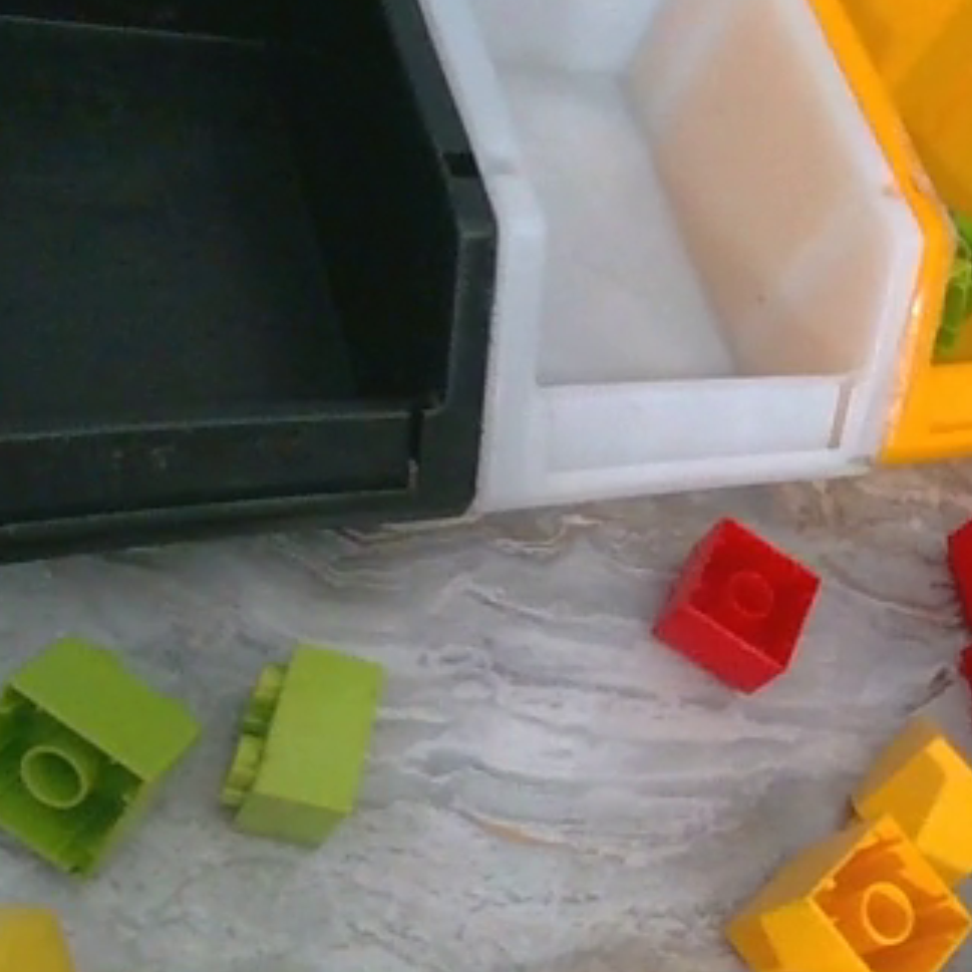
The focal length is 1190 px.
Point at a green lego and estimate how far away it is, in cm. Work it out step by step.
Pixel: (70, 753)
Edges: (13, 832), (130, 672)
Size in the image = √((130 - 13)² + (832 - 672)²) = 198 px
Physical size ≈ 3.7 cm
Distance from the camera = focal length × physical size / size in the image = 1190 × 3.7 / 198 = 22.2 cm
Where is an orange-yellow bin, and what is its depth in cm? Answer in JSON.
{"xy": [961, 49], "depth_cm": 43.4}
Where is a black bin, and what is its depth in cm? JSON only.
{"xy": [151, 221], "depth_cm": 30.2}
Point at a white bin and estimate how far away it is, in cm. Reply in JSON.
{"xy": [711, 245], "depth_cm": 37.6}
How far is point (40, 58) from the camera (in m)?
0.309
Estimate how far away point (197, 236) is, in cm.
30.6
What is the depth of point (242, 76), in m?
0.335
